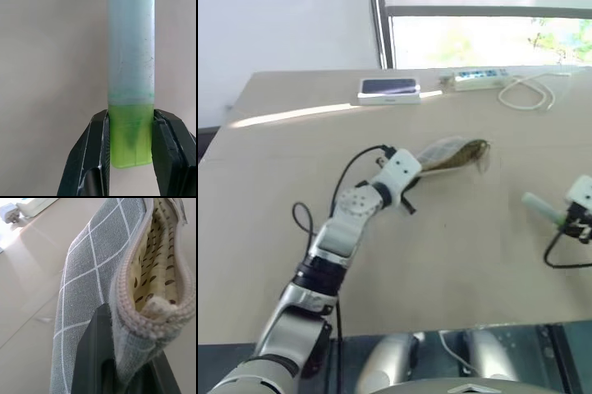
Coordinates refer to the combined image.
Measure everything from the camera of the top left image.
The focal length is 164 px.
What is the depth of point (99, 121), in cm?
7.6
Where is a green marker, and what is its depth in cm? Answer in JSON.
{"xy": [130, 83], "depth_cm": 8.2}
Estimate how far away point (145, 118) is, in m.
0.085
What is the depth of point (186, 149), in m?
0.061
